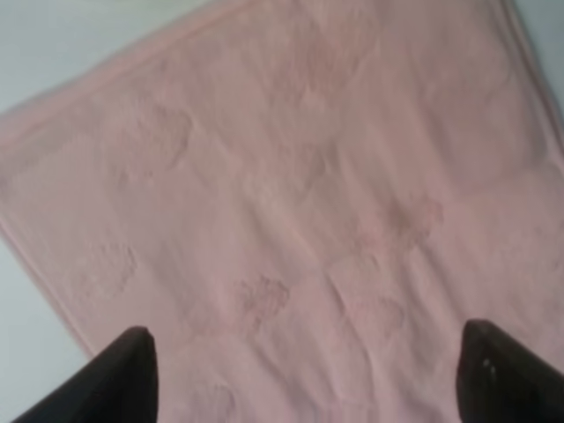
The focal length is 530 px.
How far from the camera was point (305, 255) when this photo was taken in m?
0.234

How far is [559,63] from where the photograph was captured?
230 mm

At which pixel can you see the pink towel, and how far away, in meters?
(291, 203), 0.228 meters

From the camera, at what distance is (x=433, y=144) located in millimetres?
227

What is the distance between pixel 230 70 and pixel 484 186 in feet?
0.388

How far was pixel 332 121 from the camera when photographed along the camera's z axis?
221 millimetres

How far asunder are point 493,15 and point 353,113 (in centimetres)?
6.9

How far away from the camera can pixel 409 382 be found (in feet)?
0.827

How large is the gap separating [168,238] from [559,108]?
18.0 cm

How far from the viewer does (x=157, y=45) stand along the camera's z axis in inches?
8.41

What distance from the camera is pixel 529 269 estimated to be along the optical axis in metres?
0.243

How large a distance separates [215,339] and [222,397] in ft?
0.099

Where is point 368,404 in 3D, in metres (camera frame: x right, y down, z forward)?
(0.041, 0.092, 0.255)

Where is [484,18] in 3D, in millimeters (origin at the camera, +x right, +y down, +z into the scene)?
(82, -77, 219)

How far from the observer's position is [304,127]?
0.727 ft
